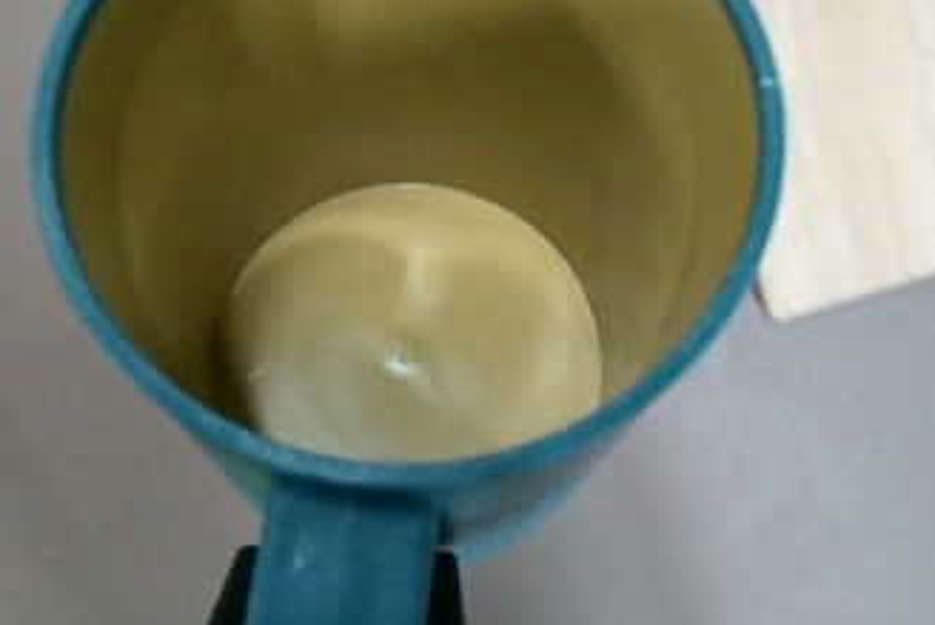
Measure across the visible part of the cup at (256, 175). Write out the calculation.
Real span ≈ 7.5 cm
Edges: (57, 28), (610, 435)
Span in pixels = √((610 − 57)² + (435 − 28)²) = 687 px
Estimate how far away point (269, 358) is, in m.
0.20
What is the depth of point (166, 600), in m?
0.57
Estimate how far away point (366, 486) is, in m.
0.11
